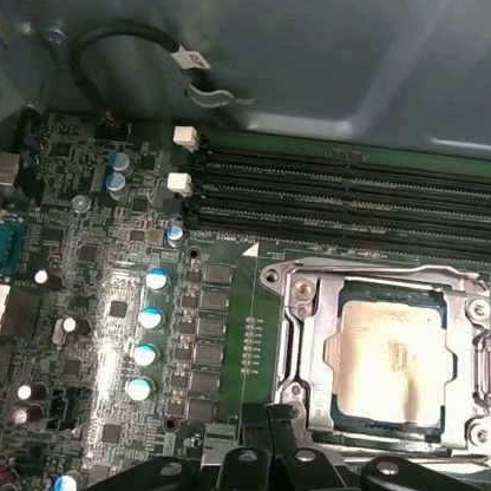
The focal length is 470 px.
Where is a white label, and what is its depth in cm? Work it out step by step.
Position in the image: (189, 59)
Edges: (174, 58), (203, 58)
Size in the image = 203 - 174 = 29 px
Actual size ≈ 1.0 cm
Distance = focal length · actual size / size in the image = 470 · 1.0 / 29 = 16.2 cm
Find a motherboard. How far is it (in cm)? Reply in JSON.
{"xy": [158, 263], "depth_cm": 18.9}
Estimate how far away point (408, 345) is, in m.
0.176
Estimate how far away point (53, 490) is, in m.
0.166
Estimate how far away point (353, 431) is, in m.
0.171
